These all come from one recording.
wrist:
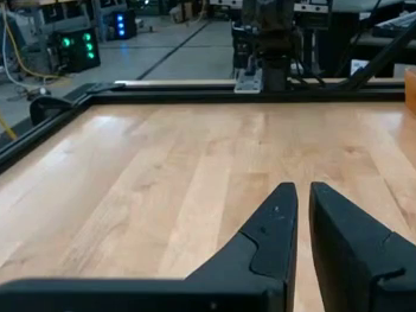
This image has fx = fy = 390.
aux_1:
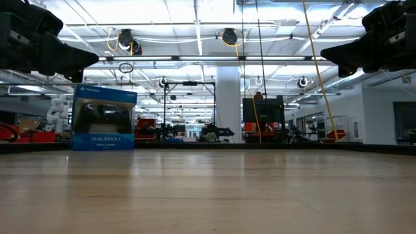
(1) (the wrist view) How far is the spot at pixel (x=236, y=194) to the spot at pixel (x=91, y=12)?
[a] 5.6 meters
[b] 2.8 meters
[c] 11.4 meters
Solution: a
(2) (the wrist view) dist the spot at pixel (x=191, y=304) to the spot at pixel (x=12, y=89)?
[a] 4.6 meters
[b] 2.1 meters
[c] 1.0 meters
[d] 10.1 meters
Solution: a
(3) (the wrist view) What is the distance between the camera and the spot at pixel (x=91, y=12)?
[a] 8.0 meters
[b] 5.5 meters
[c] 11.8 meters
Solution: b
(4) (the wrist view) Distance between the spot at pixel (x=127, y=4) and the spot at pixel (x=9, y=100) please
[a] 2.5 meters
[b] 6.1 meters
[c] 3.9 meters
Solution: a
